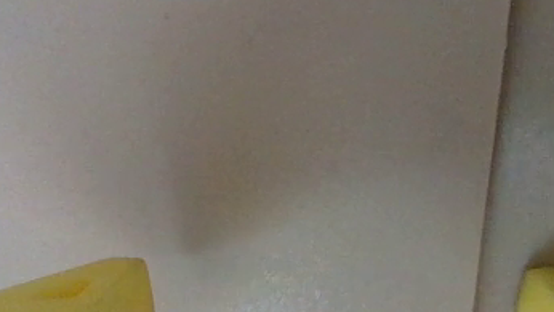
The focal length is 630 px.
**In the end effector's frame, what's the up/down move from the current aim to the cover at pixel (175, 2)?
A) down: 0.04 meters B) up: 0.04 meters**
B

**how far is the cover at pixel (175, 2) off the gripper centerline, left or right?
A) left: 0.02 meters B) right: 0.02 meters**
A

